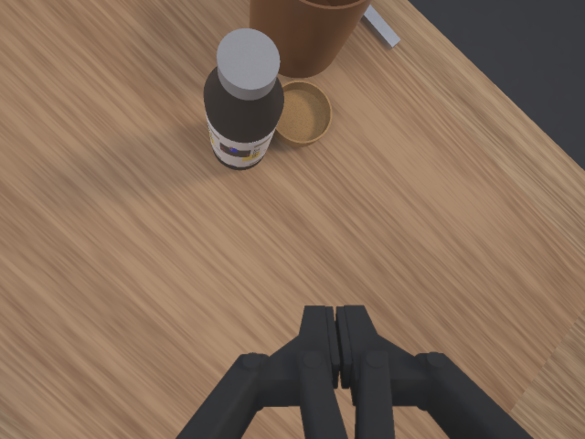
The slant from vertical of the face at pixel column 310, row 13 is 1°.
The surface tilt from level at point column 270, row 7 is 89°.
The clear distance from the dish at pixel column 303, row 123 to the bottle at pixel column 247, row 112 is 0.7 cm.
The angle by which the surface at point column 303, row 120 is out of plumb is 90°.
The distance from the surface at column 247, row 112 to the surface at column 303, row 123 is 13.7 cm.
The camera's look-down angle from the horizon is 79°.
